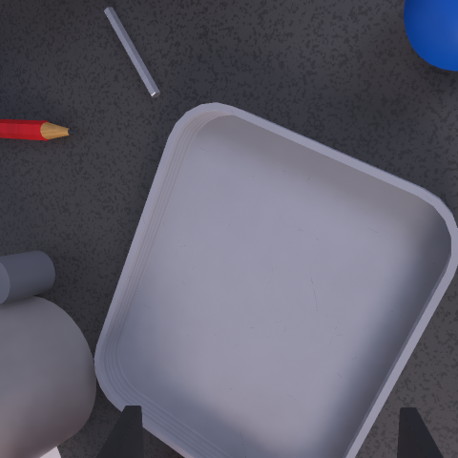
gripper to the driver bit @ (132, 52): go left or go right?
left
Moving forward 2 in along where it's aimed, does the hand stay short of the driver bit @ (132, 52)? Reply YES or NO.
YES
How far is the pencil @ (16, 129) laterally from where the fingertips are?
13.5 cm left
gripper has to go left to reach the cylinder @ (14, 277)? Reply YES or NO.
YES
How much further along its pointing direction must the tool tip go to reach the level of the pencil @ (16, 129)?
14.6 cm
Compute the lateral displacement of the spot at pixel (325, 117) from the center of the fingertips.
2.3 cm right
